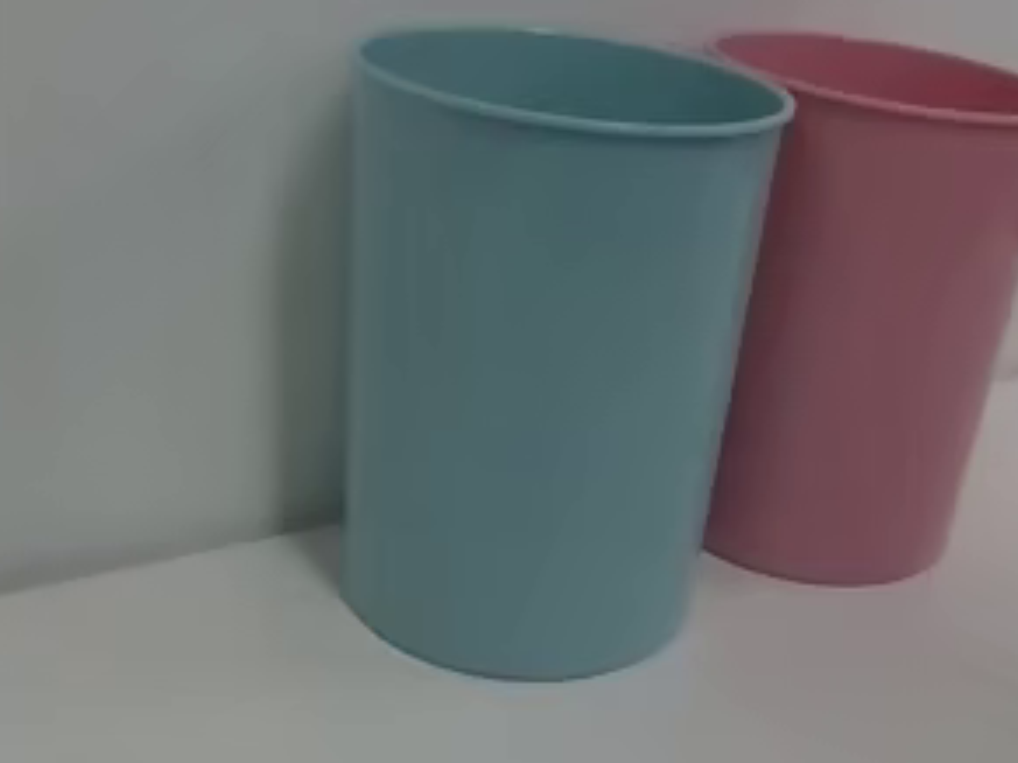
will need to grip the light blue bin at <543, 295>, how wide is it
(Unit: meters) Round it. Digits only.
0.14
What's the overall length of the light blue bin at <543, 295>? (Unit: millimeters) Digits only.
267
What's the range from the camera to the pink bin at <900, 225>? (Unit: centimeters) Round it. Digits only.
56
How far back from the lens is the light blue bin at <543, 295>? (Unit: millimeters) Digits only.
469
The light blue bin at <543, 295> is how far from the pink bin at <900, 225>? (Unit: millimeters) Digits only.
170
